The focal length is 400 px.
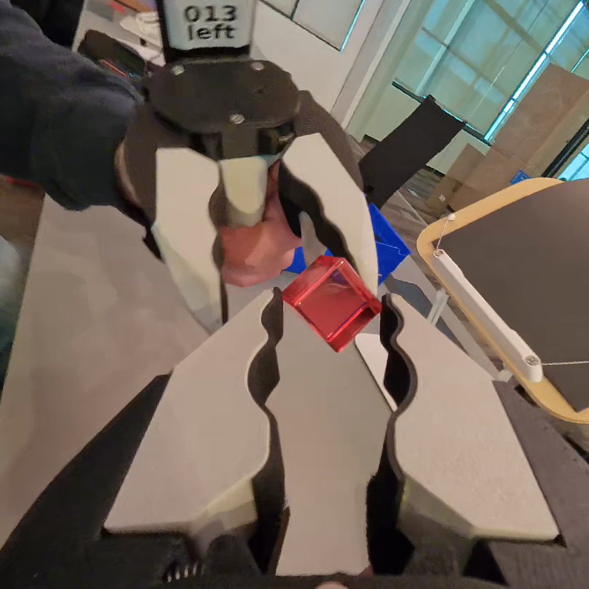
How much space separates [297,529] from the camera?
0.332m

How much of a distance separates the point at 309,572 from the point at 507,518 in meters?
0.317

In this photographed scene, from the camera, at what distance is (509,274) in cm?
48.2

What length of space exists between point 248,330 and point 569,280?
48.4 cm

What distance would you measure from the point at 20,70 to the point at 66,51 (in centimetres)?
3.8

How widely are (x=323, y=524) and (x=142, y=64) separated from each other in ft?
3.331

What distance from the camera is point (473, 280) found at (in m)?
0.492

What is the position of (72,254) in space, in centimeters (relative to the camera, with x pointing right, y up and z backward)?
(-24.9, 3.9, -48.9)

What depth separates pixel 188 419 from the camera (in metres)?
0.081

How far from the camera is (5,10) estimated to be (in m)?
0.331

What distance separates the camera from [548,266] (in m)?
0.474

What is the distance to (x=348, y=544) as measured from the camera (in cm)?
33.8

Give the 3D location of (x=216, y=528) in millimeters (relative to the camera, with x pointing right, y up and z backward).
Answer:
(-12, -39, -63)

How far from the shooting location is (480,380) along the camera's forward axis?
3.45 inches

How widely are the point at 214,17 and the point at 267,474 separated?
8.15 inches

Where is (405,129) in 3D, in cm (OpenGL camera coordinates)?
(45.6, 64.0, -163.2)

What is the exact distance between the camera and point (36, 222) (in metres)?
1.562
